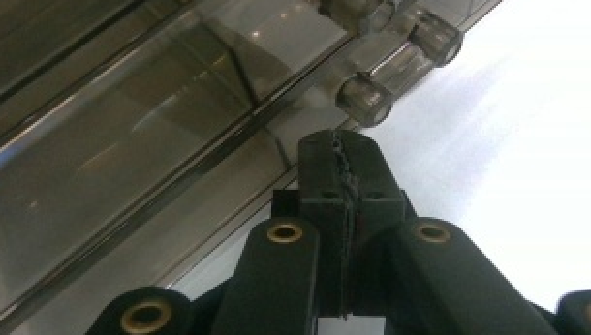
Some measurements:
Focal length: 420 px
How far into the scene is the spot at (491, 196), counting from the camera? 107 millimetres or so.
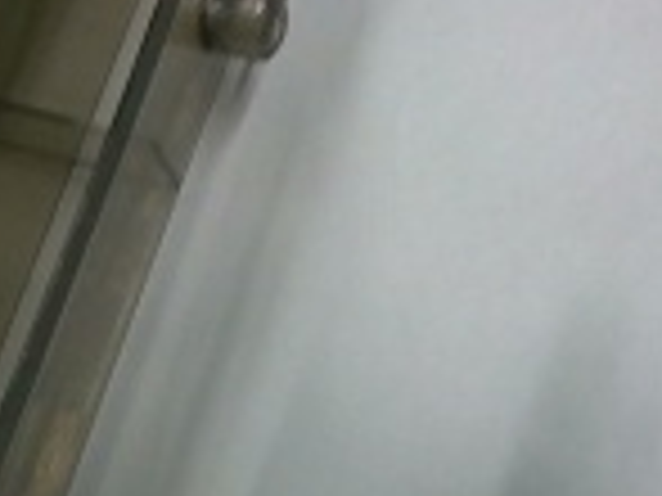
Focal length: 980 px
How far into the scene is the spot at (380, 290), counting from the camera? 154 millimetres or so.
